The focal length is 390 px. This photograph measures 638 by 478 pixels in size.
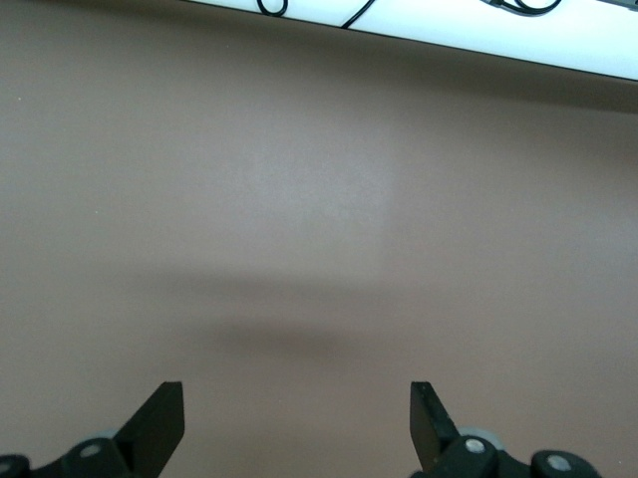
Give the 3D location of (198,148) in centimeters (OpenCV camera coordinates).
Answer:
(-16.4, -12.6, 51.3)

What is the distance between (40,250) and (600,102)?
0.813 metres

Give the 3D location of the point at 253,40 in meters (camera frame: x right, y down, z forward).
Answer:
(-0.091, -0.272, 0.513)

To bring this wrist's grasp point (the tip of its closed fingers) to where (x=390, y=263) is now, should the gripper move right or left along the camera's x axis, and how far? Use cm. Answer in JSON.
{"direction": "right", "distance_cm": 10.6}

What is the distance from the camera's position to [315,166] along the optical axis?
528 mm

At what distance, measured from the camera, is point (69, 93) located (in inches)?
19.49

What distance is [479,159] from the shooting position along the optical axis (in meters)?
0.550

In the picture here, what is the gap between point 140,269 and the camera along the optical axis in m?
0.514

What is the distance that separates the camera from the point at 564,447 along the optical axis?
22.94 inches

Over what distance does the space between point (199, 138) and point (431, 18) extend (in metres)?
0.360

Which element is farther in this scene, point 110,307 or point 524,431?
point 524,431

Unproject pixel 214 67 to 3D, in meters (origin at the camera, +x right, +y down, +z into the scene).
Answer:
(-0.142, -0.234, 0.510)

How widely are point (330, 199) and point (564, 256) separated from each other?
0.360 metres

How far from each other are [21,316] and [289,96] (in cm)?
45.9

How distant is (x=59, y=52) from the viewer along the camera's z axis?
0.492 meters

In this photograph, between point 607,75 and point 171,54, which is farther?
point 607,75

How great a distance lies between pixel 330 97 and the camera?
52.6cm

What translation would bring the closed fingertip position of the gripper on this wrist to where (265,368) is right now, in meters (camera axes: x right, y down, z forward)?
(-0.068, 0.112, 0.370)

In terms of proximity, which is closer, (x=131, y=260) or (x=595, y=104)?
(x=131, y=260)

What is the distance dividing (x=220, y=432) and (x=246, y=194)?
33.1 cm

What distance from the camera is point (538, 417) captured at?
1.890ft

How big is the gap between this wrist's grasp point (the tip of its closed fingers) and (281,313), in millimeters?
373

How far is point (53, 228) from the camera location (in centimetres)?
50.1

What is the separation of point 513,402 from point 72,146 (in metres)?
0.715

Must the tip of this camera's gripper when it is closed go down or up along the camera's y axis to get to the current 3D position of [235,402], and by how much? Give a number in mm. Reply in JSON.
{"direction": "down", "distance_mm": 159}
